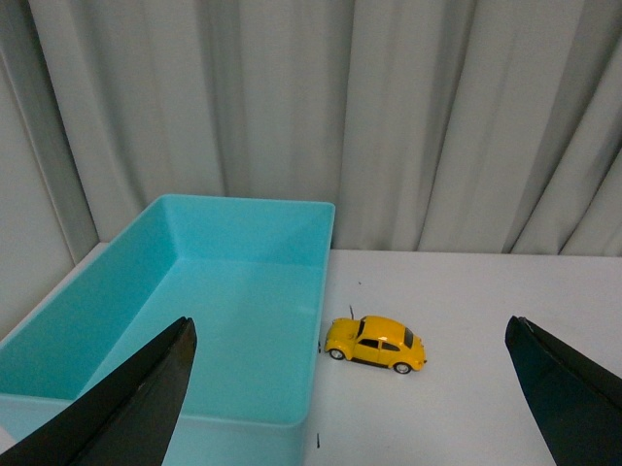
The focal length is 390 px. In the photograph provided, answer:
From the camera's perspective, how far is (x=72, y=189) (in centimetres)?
54.7

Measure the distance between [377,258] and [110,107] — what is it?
0.421 meters

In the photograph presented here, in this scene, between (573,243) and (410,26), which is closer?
(410,26)

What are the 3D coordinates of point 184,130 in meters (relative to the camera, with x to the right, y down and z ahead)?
(-0.162, -0.138, 0.494)

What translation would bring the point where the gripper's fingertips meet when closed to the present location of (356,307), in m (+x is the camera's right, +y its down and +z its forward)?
(0.049, 0.066, 0.393)

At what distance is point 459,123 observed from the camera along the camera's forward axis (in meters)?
0.474

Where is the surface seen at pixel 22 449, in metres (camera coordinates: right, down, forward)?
(-0.045, 0.033, 0.060)

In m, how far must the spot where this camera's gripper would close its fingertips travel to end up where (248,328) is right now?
0.374

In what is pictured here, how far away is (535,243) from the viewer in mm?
590

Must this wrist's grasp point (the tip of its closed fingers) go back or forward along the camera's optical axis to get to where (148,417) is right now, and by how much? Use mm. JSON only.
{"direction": "back", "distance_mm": 25}

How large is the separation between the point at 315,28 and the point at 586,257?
20.94 inches

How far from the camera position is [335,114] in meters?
0.487

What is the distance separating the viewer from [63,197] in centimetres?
53.1

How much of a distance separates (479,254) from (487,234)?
0.040m

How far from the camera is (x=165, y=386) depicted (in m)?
0.083

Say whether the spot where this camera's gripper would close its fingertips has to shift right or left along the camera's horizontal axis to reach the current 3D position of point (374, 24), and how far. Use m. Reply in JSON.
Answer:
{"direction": "right", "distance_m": 0.061}

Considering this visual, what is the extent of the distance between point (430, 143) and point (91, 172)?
1.537 ft

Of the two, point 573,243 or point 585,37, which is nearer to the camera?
point 585,37

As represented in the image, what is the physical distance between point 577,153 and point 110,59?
59.7cm

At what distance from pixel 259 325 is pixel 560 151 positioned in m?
0.455

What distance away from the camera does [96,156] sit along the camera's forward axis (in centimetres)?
53.0

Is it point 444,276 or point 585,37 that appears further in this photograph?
point 444,276

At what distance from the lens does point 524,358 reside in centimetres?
9.4

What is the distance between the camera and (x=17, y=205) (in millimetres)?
461

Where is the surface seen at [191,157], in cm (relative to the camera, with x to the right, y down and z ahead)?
(-15.8, -10.7, 51.4)
